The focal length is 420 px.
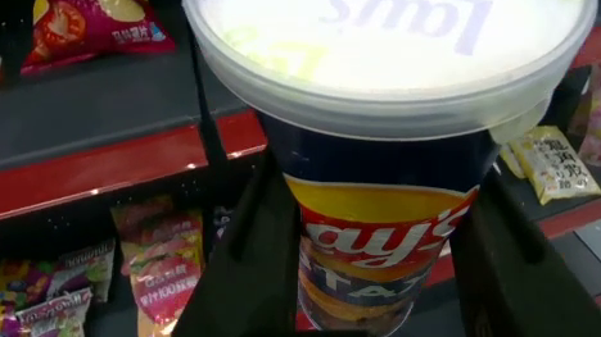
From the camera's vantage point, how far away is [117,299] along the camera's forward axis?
0.737 metres

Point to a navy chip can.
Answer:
(370, 228)

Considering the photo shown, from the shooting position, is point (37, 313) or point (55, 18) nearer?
point (55, 18)

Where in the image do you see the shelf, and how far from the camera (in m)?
(81, 176), 0.374 m

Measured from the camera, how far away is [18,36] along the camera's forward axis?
53.6 cm

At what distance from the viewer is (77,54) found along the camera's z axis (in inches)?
19.47

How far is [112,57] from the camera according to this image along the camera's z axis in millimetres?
504

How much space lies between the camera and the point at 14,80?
1.623 ft

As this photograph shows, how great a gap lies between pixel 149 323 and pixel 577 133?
35.16 inches

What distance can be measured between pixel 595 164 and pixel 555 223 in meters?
0.198

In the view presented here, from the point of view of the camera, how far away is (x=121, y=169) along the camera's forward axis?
376 millimetres

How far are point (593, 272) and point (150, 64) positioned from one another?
3.886ft

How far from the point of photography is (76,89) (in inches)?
17.97

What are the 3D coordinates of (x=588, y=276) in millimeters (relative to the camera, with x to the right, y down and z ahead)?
(769, 289, 1041)

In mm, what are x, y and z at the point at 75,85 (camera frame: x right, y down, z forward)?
(-241, -90, 465)

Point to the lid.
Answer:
[392, 9]

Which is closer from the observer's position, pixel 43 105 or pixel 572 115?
pixel 43 105

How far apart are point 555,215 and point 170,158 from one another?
70.5 cm

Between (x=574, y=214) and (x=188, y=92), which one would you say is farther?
(x=574, y=214)

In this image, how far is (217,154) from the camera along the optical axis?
394 millimetres
